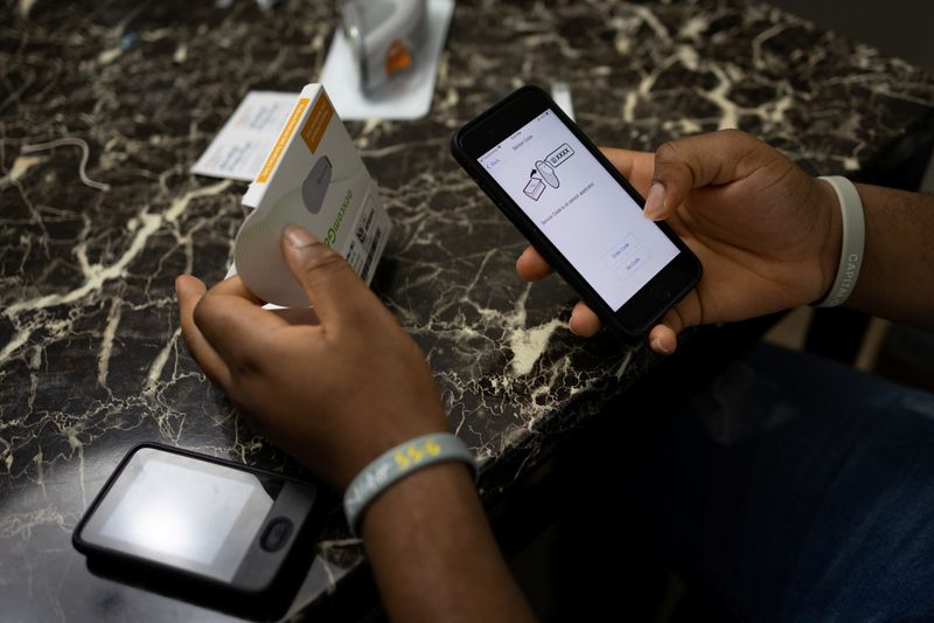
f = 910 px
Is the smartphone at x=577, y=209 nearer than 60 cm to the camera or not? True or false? true
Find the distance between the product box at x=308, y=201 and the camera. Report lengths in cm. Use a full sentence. Seen from the camera, the product box at x=308, y=201 lies at a depth of 43.0 cm.
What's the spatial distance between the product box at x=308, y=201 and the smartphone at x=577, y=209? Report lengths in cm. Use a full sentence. A string stretched from the product box at x=308, y=201 to the smartphone at x=577, y=209 would measure 13.8 cm.
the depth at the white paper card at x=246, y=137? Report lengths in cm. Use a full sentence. The camera is separated from the white paper card at x=246, y=137 by 60.0 cm.
